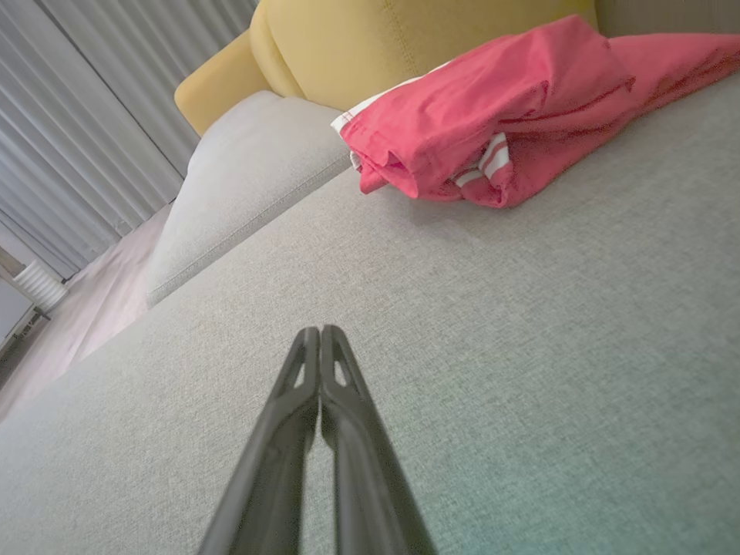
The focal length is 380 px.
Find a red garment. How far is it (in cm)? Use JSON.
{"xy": [488, 124], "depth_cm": 19.9}
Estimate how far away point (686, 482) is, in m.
0.116
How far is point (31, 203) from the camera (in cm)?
354.2
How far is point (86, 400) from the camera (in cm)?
36.1
